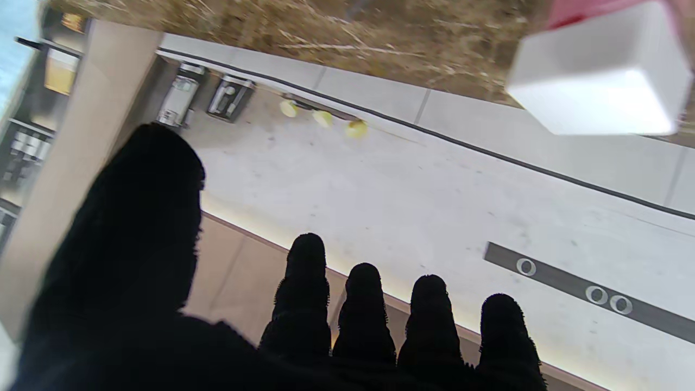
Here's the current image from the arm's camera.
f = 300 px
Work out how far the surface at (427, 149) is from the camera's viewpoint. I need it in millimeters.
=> 596 millimeters.
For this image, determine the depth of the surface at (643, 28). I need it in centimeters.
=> 11.4 centimeters.
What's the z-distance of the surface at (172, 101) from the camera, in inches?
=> 29.1 inches.
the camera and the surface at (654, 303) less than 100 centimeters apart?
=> Yes.
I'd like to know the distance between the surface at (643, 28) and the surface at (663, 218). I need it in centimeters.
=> 56.8 centimeters.
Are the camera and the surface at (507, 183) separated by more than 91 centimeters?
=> No.
